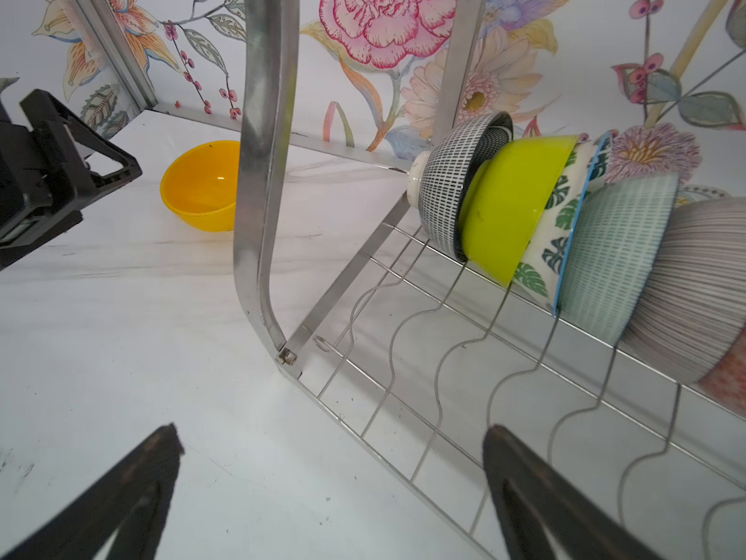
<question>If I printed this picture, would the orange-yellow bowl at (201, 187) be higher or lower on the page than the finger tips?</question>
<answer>higher</answer>
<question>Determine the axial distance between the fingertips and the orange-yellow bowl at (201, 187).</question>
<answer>~31.8 centimetres</answer>
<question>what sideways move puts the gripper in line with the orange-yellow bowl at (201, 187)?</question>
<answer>left: 14.7 centimetres</answer>
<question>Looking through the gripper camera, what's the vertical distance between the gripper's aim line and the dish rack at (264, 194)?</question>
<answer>up: 5.2 centimetres</answer>
